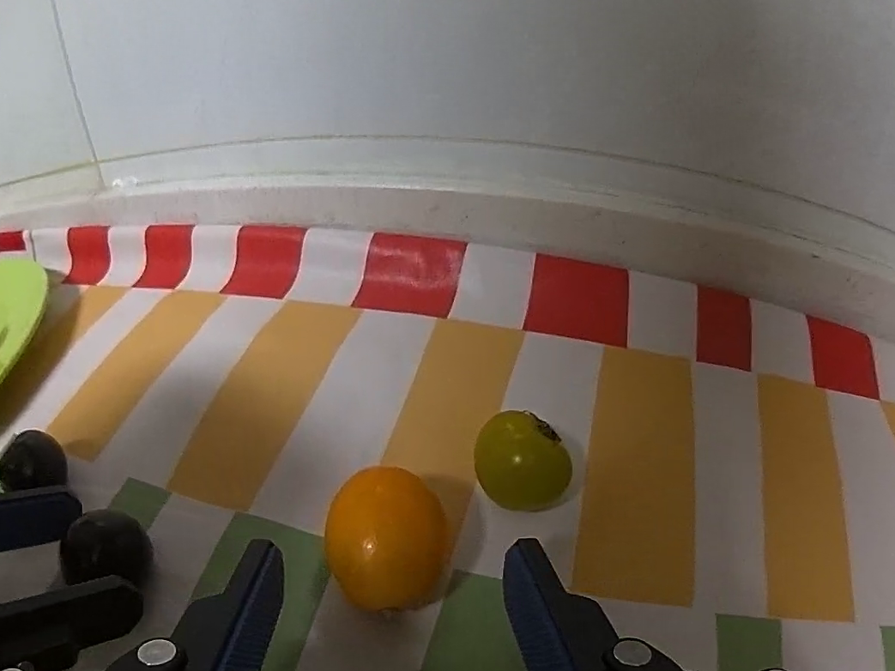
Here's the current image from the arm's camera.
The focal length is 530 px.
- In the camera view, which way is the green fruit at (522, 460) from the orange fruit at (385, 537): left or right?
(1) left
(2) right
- (2)
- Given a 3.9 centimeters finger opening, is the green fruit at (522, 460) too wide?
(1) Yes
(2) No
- (2)
